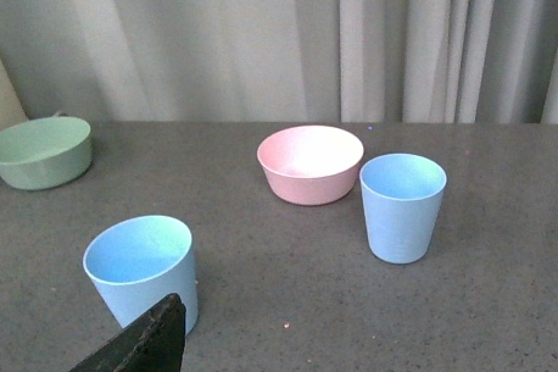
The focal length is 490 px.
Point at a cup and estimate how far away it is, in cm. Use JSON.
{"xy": [401, 184], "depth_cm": 47.6}
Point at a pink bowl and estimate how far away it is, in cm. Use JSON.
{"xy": [310, 162], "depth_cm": 60.5}
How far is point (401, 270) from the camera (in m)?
0.453
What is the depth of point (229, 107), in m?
0.734
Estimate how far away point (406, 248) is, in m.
0.444
